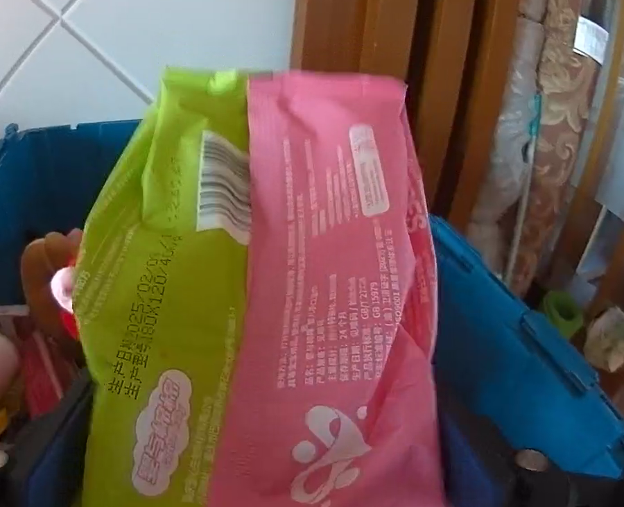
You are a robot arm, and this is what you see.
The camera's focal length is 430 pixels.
In this picture, how far from the camera is the point at (x=471, y=189)? Roughly is fine. Answer in a sentence.
The z-distance from the camera to the point at (x=471, y=189) is 38 inches.
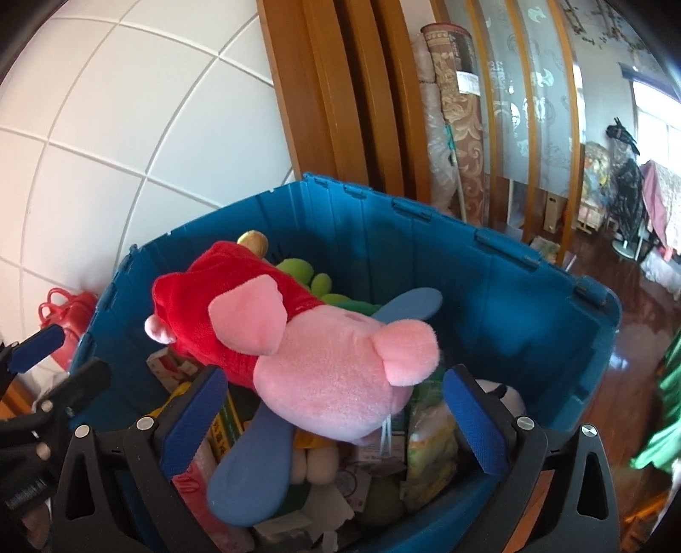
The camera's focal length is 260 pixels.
In this picture, how far from the camera is the point at (x=348, y=292)? Roughly is fine. Answer in a sentence.
The z-distance from the camera to the point at (x=348, y=292) is 19 inches.
